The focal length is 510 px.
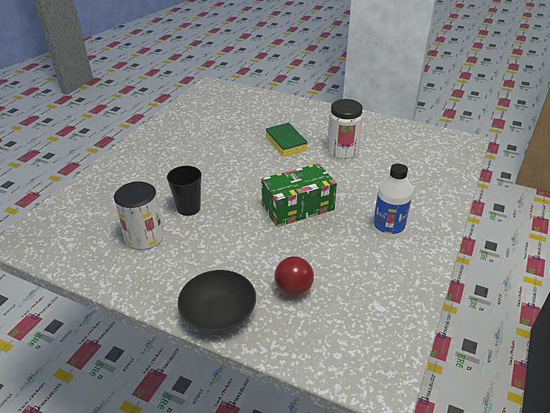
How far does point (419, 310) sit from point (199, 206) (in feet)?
1.53

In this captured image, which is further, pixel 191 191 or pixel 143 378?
pixel 143 378

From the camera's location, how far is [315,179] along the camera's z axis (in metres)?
1.00

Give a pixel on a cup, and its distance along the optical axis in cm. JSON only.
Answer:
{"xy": [187, 193], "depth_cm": 98.5}

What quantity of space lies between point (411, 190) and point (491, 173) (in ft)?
4.71

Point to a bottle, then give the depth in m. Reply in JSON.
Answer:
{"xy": [392, 204], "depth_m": 0.919}

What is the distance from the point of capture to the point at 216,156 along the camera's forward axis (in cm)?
119.3

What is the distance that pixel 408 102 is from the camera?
1997 millimetres

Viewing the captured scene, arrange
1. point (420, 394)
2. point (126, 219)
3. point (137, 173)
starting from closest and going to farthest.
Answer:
1. point (126, 219)
2. point (137, 173)
3. point (420, 394)

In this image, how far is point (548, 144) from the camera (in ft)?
6.43

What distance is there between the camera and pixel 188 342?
80.6cm

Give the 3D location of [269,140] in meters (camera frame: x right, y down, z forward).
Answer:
(-0.014, -0.159, 1.239)

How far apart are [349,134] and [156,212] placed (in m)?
0.47

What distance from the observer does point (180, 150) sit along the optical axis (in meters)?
1.21

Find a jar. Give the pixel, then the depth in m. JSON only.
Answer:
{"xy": [344, 128], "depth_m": 1.124}

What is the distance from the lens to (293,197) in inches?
38.27

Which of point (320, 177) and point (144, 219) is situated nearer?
point (144, 219)

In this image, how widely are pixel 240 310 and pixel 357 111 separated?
20.50 inches

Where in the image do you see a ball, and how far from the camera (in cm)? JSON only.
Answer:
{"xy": [293, 276], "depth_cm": 82.6}

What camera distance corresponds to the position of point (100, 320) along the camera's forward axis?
1598 mm

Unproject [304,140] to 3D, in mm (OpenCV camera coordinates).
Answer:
(68, -155, 1196)
